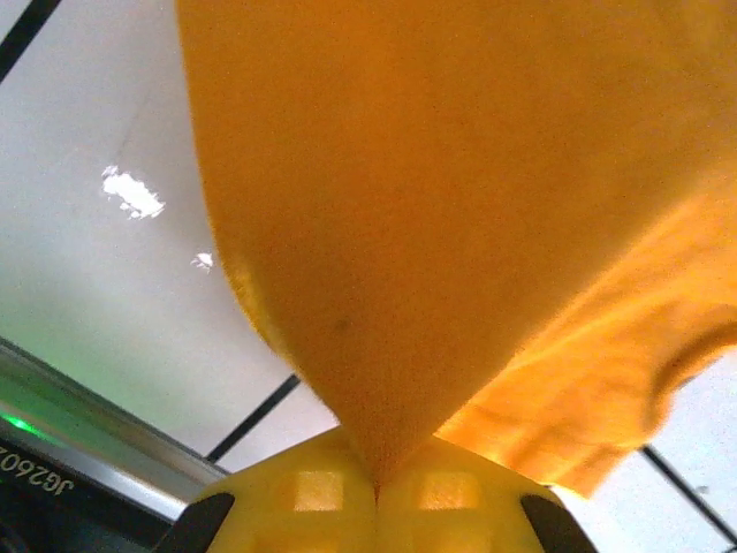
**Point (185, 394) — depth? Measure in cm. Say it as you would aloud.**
Thirteen centimetres

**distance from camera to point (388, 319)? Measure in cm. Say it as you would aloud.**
Twelve centimetres

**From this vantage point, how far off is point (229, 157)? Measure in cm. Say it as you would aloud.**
Ten centimetres

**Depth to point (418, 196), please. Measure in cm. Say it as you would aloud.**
Eleven centimetres

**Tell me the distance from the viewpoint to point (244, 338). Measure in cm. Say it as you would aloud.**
Thirteen centimetres

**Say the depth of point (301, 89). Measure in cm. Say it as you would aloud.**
Ten centimetres

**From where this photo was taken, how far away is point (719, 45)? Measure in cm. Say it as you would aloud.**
Eleven centimetres

